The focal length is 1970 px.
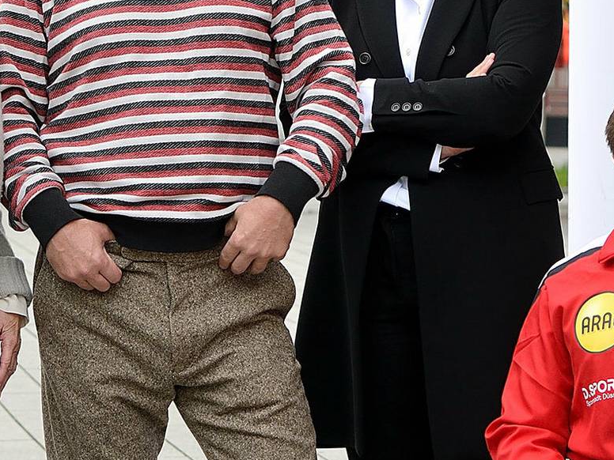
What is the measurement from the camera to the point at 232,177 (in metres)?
3.85

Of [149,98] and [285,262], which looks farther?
[285,262]

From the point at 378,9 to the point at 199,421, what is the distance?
0.96m

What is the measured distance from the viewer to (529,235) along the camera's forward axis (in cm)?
409

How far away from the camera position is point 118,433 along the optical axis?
12.8 feet

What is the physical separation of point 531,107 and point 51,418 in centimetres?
115

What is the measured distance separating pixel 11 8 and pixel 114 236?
1.67ft

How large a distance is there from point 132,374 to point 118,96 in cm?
54

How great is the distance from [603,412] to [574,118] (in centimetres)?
141

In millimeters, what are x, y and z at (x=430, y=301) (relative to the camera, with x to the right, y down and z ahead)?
(252, 145, 4036)

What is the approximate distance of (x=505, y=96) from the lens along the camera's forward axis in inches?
156

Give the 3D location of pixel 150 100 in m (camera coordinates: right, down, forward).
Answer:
(-0.30, -0.25, 3.80)

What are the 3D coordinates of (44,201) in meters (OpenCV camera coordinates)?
(-0.51, -0.06, 3.80)

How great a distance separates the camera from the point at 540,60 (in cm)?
406

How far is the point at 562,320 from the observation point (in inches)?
143

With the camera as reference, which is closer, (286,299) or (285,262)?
(286,299)

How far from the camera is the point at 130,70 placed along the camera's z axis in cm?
380

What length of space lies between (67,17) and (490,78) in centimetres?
86

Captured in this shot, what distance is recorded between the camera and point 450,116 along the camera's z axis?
12.9 ft

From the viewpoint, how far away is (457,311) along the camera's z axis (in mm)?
4038
